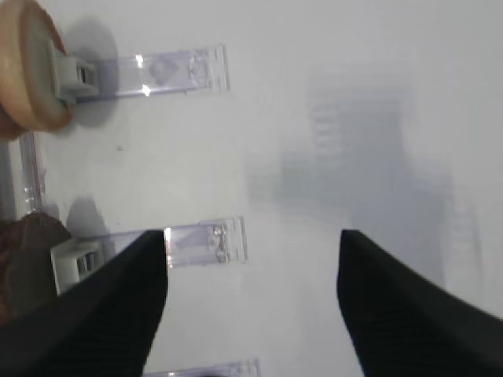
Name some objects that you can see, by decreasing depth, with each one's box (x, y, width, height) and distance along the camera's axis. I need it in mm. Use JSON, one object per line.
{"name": "clear plastic strip", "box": [19, 132, 26, 82], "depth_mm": 327}
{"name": "clear plastic strip", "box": [81, 217, 167, 52], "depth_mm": 326}
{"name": "clear plastic strip", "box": [77, 45, 152, 58], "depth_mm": 317}
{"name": "white plastic clip", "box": [50, 41, 49, 63], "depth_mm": 287}
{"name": "dark brown round object", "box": [0, 214, 71, 111], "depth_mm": 255}

